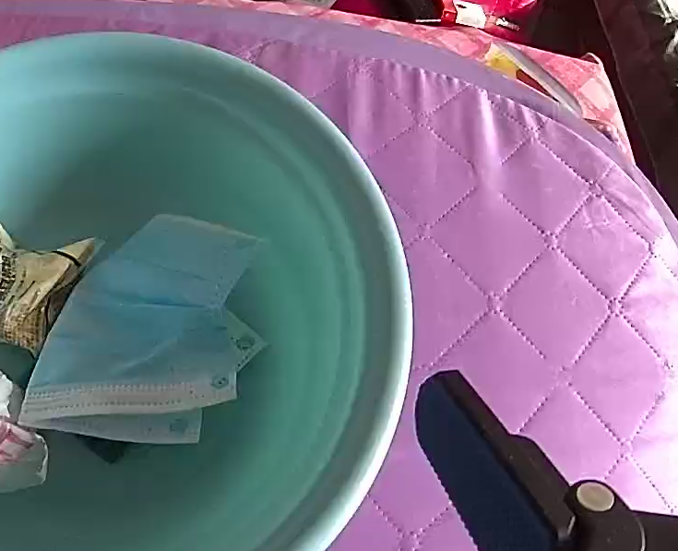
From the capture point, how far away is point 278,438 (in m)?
0.240

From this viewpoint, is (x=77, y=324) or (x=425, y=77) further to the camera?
(x=425, y=77)

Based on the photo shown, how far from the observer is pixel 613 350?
309 mm

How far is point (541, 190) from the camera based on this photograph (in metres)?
0.354

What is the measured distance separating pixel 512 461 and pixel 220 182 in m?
0.217

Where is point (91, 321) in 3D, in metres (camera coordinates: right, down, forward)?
(-0.112, 0.023, 0.243)

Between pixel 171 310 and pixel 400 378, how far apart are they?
0.108m

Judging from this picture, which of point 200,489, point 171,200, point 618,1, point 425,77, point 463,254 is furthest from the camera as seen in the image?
point 618,1

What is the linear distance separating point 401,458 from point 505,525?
19.2cm

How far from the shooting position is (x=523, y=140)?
37.2cm

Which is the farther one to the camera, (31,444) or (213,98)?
(213,98)

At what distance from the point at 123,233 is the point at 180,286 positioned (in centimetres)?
7.2

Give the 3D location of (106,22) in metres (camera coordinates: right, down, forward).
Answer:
(-0.165, -0.187, 0.362)

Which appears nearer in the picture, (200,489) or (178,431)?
(178,431)

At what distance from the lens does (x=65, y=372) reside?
0.225 m

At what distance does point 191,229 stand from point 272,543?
0.506 ft

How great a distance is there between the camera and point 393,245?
212 mm

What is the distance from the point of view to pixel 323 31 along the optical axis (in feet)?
1.295

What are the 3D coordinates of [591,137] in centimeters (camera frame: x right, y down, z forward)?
(19.2, -9.3, 38.2)

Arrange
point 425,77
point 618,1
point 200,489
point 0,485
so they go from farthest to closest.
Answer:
point 618,1 > point 425,77 > point 200,489 > point 0,485

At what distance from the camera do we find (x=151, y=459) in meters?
0.247

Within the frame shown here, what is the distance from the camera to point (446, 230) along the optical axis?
33.2 centimetres

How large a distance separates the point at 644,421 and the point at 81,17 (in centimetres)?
47.1
